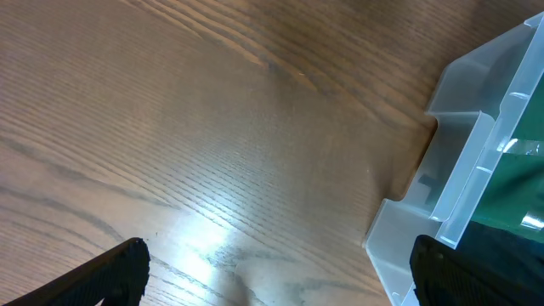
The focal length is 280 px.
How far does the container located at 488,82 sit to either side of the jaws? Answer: Right 19.2 cm.
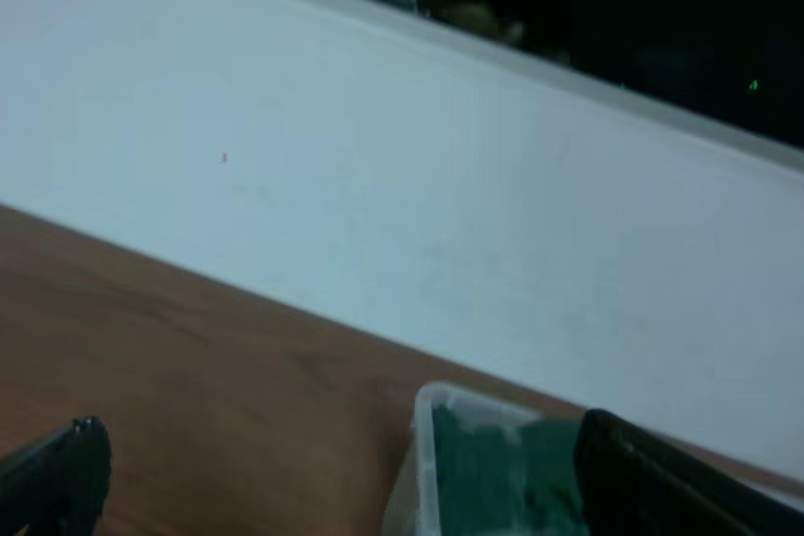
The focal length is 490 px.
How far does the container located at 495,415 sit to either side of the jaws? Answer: Right 12.6 cm.
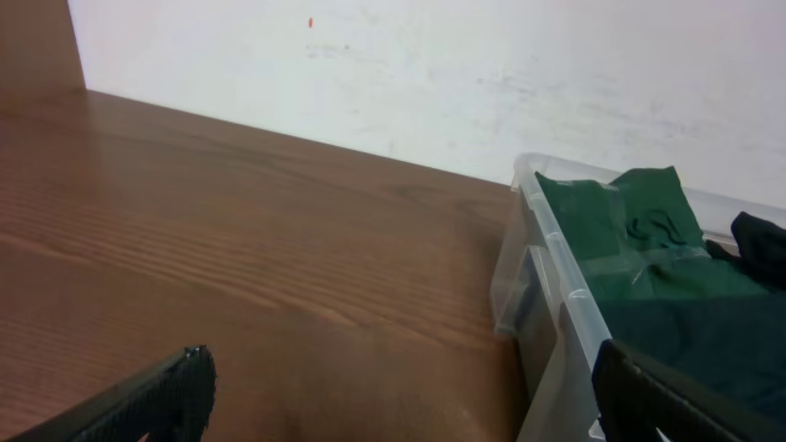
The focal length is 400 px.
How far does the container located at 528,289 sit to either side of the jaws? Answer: Right 10.3 cm.
